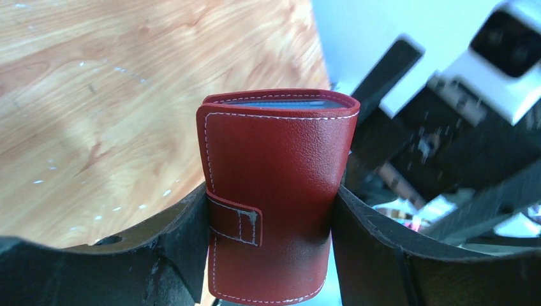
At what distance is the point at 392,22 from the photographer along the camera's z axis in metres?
0.564

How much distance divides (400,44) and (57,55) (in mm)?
233

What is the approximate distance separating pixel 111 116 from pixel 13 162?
6.5 cm

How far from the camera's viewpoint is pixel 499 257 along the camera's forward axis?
40 mm

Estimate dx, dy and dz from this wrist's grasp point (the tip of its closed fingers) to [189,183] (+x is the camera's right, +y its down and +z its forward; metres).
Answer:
(-0.083, 0.011, 0.123)

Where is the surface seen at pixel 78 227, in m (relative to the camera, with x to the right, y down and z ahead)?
(-0.135, 0.049, 0.186)

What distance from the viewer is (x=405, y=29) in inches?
22.19

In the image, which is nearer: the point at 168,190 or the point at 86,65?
the point at 86,65

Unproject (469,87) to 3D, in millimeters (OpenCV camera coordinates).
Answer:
(138, -48, 194)

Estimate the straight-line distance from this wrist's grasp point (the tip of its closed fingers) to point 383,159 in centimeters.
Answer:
12.1

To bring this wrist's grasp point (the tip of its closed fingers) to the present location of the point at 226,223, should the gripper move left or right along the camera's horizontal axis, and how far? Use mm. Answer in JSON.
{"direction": "left", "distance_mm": 20}

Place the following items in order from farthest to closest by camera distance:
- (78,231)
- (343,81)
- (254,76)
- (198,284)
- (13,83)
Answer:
(343,81), (254,76), (78,231), (13,83), (198,284)

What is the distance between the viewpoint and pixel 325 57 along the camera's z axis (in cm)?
66.4

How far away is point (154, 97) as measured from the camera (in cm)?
23.7

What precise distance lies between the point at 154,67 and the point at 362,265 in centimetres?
22.9

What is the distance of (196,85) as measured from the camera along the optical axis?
28.0cm

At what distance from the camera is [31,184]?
164 mm

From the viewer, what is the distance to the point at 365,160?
235 millimetres

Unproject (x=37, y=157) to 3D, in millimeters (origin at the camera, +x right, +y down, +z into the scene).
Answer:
(-145, 1, 166)

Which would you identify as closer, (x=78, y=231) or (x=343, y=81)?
(x=78, y=231)

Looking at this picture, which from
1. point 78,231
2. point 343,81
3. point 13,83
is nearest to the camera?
point 13,83

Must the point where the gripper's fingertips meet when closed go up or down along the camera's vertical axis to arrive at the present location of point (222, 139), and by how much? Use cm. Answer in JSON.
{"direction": "up", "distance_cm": 2.4}

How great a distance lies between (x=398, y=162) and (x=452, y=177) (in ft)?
0.130

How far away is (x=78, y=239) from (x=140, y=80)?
0.128 metres

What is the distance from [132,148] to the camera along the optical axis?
0.220 metres

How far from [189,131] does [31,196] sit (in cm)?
13.4
